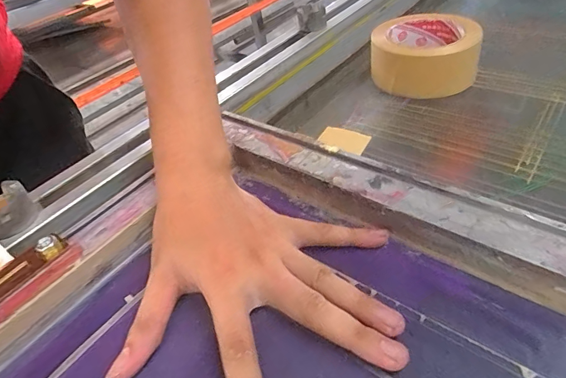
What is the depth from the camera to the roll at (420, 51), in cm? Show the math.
Opposite edges: (370, 54), (480, 54)
Physical span across the line of sight: about 12.2 cm
Span in pixels = 480 - 370 = 110 px
Focal length: about 410 px
Depth = focal length * physical span / span in pixels = 410 * 12.2 / 110 = 45.5 cm
